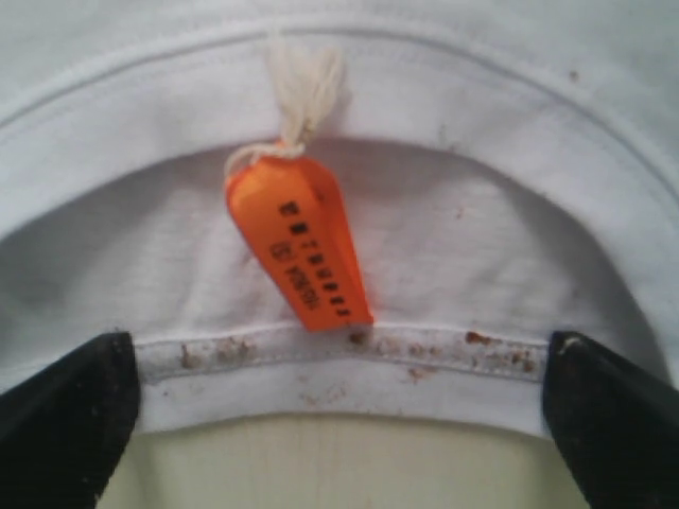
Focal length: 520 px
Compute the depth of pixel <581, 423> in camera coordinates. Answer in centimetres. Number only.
10.4

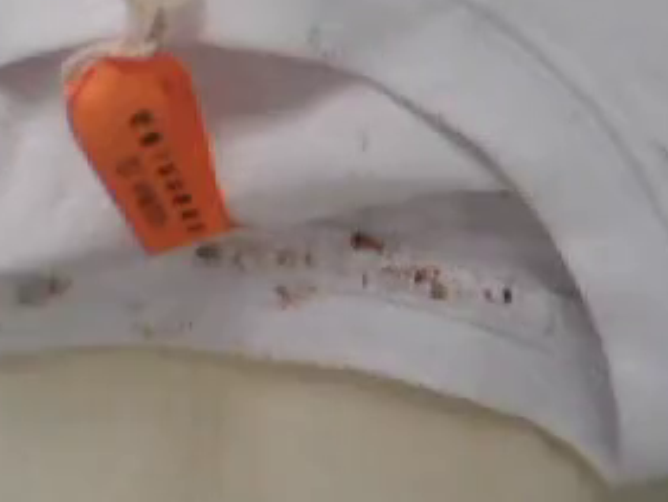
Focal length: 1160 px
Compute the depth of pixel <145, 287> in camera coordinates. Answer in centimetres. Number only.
21.7

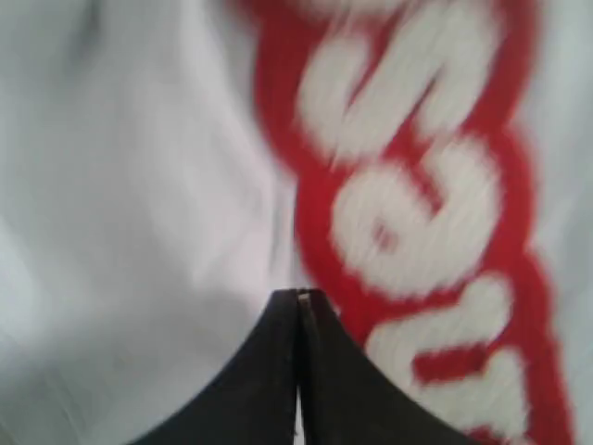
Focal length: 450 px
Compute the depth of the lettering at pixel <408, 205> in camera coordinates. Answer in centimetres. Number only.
14.0

